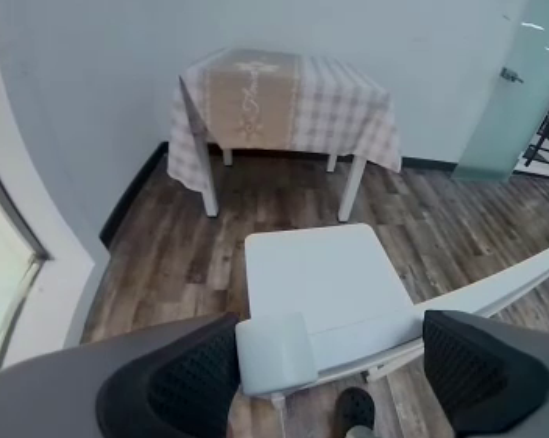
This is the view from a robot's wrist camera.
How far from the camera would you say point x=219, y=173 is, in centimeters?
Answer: 157 centimeters
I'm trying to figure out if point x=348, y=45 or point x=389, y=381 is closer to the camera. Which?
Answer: Point x=389, y=381
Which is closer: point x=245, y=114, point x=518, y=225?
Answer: Point x=245, y=114
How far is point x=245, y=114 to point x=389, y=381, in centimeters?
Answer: 114 centimeters
